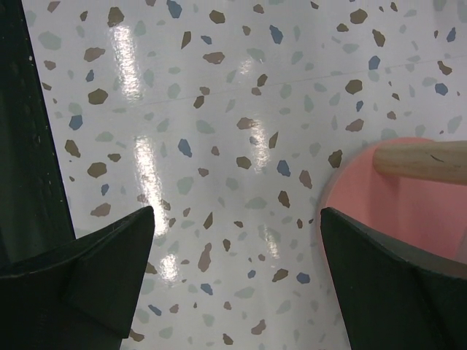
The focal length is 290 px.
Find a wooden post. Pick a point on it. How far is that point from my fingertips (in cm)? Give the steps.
Where the fingertips would meet: at (236, 213), depth ~ 14.9 cm
Wooden post: at (440, 162), depth ~ 19.2 cm
Forward = object depth - fingertip depth = 19.2 - 14.9 = 4.3 cm
Right of the fingertips ~ 13.7 cm
Down from the fingertips ~ -2.9 cm
Distance = sqrt(forward**2 + right**2 + down**2) = sqrt(4.3**2 + 13.7**2 + (-2.9)**2) = 14.6 cm
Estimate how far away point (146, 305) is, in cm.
29.7
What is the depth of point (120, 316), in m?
0.108
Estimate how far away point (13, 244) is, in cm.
27.4
